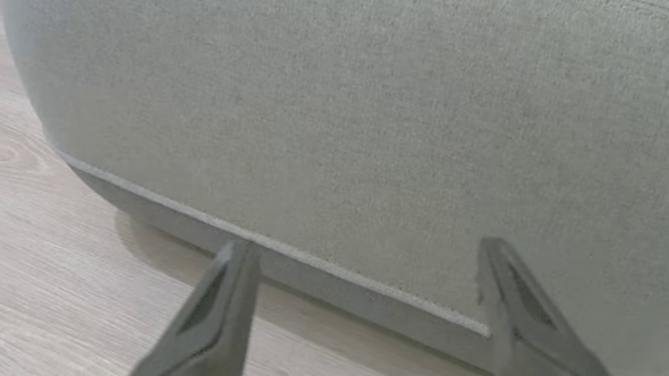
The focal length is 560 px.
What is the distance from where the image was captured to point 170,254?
1.864ft

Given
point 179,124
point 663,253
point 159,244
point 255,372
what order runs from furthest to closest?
point 159,244 > point 255,372 > point 179,124 > point 663,253

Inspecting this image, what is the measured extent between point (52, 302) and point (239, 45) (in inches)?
13.09

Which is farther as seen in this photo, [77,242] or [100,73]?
[77,242]

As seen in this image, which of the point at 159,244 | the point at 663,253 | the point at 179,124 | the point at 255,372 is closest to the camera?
the point at 663,253

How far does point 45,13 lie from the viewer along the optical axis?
0.40 meters

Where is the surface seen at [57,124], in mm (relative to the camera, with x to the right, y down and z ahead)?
(-222, -52, 466)

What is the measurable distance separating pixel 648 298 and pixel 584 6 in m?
0.16

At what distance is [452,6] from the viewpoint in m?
0.26

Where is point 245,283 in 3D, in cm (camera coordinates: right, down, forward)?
(-1.5, 1.7, 9.8)

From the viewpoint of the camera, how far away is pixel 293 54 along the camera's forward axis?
0.31 meters

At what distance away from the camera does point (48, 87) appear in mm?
443

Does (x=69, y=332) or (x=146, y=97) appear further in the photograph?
(x=69, y=332)

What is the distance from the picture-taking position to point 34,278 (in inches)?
21.28

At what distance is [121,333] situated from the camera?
0.49m

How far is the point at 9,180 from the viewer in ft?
2.13

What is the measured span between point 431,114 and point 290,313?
28.4 cm

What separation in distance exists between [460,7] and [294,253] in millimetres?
216

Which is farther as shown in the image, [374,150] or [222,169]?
[222,169]

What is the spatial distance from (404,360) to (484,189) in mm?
232

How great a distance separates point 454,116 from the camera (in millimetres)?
282

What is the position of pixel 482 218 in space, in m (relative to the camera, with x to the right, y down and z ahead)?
(0.082, 0.017, 0.304)

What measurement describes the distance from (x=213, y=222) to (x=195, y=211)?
0.67 inches
